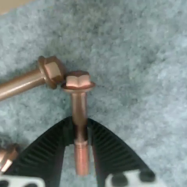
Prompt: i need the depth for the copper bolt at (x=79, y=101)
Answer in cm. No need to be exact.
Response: About 10 cm.

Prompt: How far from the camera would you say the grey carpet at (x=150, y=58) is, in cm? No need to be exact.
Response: Around 12 cm.

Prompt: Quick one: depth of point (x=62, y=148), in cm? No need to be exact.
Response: Close to 10 cm.

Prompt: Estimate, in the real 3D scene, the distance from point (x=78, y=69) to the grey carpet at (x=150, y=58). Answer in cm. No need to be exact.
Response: That's roughly 5 cm.

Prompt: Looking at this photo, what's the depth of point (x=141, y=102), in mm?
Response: Its depth is about 123 mm.

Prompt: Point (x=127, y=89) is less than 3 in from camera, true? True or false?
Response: false

